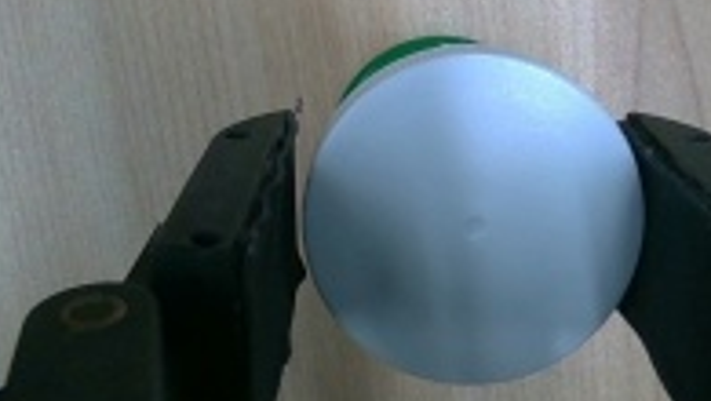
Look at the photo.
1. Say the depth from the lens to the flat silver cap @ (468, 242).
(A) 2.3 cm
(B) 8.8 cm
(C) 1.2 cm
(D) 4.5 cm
B
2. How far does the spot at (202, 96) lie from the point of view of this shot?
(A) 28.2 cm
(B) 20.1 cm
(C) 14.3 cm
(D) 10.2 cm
C
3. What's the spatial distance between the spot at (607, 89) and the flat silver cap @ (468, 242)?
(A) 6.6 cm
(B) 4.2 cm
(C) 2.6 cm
A
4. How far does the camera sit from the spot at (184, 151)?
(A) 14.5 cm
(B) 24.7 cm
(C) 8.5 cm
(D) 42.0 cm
A
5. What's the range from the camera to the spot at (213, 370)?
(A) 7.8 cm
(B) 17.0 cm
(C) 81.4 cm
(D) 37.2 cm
A
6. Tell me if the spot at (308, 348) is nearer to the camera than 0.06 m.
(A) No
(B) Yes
A
